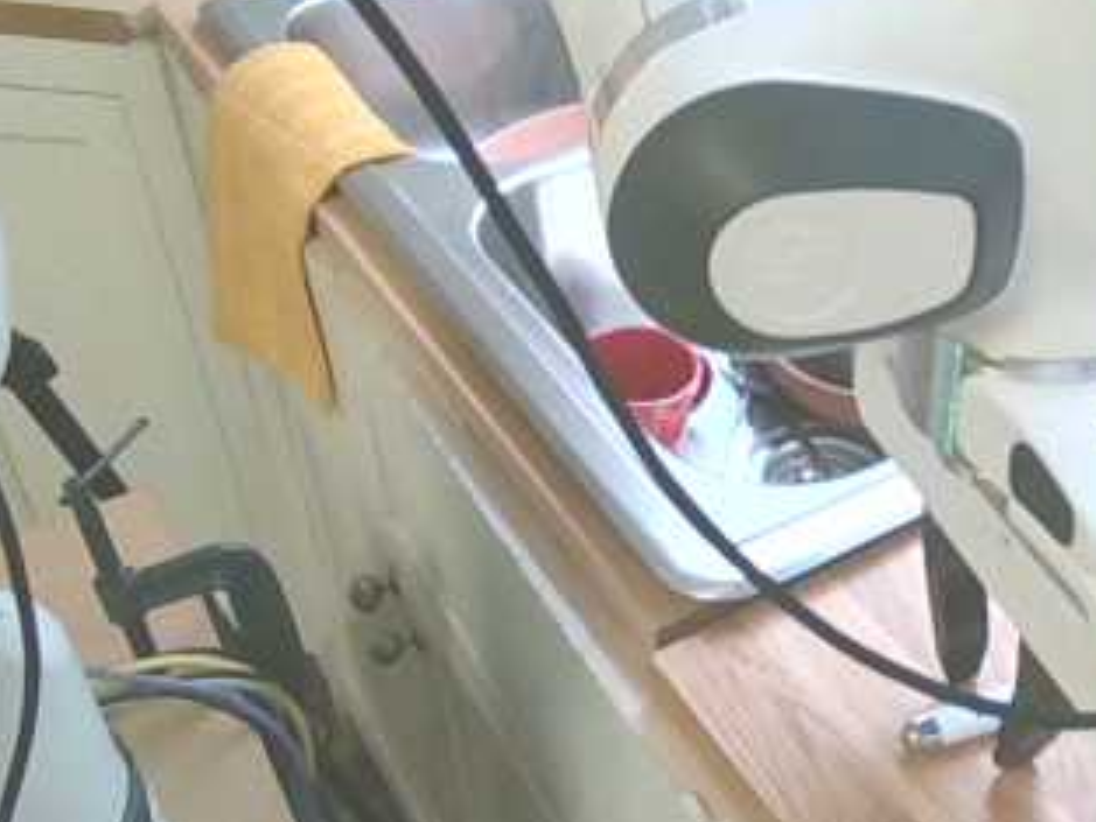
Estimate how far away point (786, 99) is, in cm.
34.4
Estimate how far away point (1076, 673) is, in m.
0.445
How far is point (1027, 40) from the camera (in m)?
0.353
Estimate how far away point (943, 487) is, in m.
0.513
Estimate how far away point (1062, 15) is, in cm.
35.0
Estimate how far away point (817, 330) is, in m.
0.370
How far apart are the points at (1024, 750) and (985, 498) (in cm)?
10.8
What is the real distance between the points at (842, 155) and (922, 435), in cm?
20.0
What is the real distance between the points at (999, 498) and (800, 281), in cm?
15.2
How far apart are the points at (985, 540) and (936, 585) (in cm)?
8.0
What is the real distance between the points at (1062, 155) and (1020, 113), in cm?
1.8
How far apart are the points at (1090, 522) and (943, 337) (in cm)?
7.2
